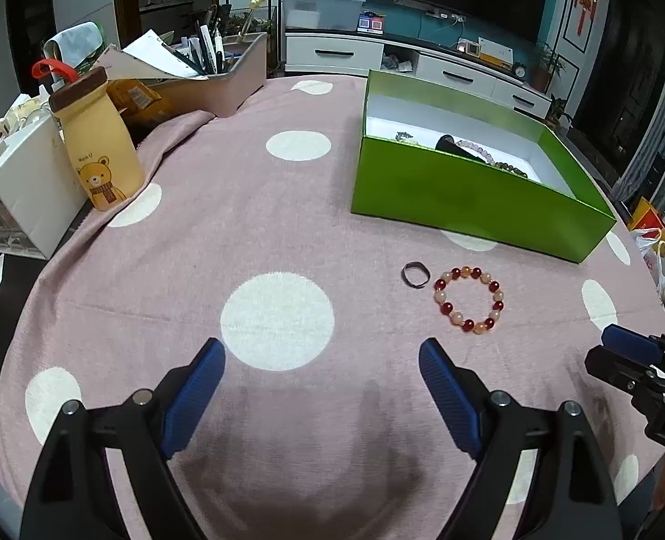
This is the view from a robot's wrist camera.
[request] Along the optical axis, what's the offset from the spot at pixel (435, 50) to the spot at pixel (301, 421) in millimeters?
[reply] -1144 millimeters.
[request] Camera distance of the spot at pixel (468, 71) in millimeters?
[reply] 1363 millimeters.
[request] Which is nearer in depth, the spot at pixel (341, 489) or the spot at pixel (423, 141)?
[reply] The spot at pixel (341, 489).
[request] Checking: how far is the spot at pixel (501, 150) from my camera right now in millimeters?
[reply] 339 millimeters.
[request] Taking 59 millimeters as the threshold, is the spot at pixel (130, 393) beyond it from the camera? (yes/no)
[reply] Yes.
